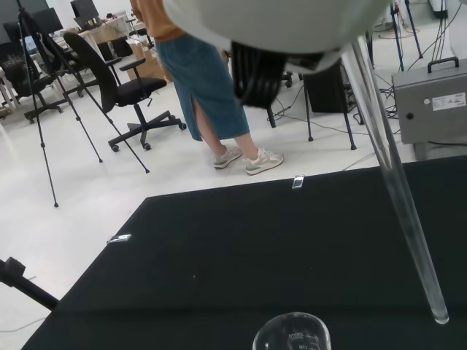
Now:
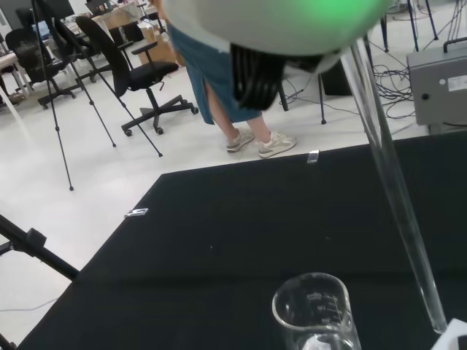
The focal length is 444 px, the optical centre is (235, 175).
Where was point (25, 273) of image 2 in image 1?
[7, 293]
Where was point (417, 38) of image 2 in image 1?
[402, 57]
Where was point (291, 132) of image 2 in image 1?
[278, 149]
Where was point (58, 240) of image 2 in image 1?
[41, 258]
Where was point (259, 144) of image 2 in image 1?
[246, 160]
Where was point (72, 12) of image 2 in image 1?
[61, 27]
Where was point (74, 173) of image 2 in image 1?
[60, 189]
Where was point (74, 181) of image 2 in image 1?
[59, 197]
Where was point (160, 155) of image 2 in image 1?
[147, 171]
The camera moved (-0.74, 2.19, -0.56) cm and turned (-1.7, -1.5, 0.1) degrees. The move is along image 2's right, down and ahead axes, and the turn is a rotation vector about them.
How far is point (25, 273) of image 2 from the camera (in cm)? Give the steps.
Same point in image 1: (7, 293)
Lens distortion: small
With the camera's turn undone = (7, 293) rotated by (1.7, 1.5, -0.1) degrees = (23, 278)
Parallax in y = 278 − 273 = 5 px, too small to triangulate
Estimated depth ≈ 226.2 cm
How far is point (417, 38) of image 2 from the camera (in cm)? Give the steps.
Same point in image 1: (402, 57)
Lens distortion: small
With the camera's turn undone = (402, 57) rotated by (1.7, 1.5, -0.1) degrees = (417, 41)
Parallax in y = 41 − 38 = 3 px, too small to triangulate
Estimated depth ≈ 344.6 cm
